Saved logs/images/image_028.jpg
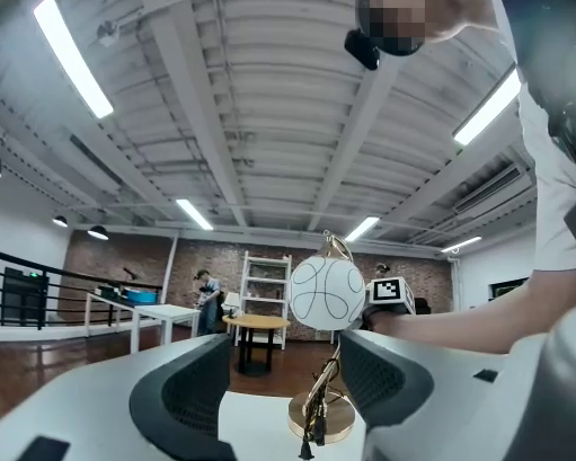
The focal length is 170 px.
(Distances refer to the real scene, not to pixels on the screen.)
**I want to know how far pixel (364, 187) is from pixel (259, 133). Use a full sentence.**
Measured point to point, pixel (364, 187) and pixel (259, 133) are 1.99 meters apart.

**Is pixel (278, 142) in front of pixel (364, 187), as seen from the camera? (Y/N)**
Y

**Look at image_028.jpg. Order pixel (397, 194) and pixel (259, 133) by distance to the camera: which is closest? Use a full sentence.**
Of pixel (397, 194) and pixel (259, 133), the shallower in depth is pixel (259, 133).

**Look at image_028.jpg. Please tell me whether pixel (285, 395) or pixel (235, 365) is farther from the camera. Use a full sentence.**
Of pixel (285, 395) and pixel (235, 365), the more remote from the camera is pixel (235, 365).

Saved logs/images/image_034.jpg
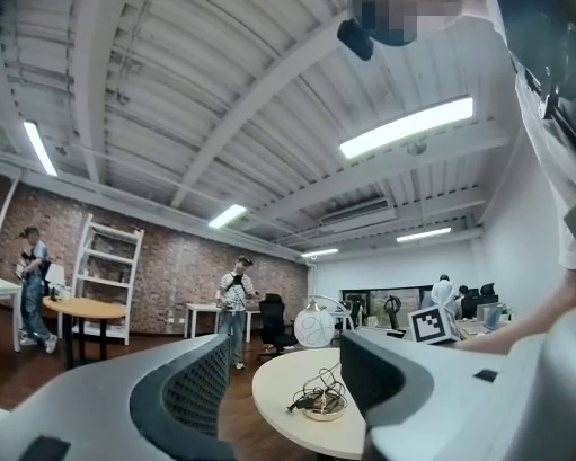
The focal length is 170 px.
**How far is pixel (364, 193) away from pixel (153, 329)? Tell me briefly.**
The straight-line distance between pixel (364, 193) and pixel (153, 329) is 5.18 meters.

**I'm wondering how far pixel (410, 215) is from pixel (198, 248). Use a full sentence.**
Pixel (410, 215) lies at a distance from pixel (198, 248) of about 5.01 meters.

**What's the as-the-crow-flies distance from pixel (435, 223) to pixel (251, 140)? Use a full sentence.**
A string stretched from pixel (435, 223) to pixel (251, 140) would measure 5.11 meters.

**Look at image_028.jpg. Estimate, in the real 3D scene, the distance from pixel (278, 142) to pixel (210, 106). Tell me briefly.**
Pixel (278, 142) and pixel (210, 106) are 0.97 meters apart.

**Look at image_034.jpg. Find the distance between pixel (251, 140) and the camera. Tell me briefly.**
In camera coordinates, pixel (251, 140) has a depth of 2.14 meters.

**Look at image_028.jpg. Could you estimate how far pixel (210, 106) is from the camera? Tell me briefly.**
Pixel (210, 106) appears at a camera distance of 1.49 meters.

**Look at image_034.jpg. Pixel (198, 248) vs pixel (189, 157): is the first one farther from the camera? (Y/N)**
Y

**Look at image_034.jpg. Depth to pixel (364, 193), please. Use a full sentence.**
Seen from the camera, pixel (364, 193) lies at a depth of 3.13 meters.

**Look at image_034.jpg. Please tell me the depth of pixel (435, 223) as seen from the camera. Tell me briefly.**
Pixel (435, 223) sits 3.98 meters from the camera.

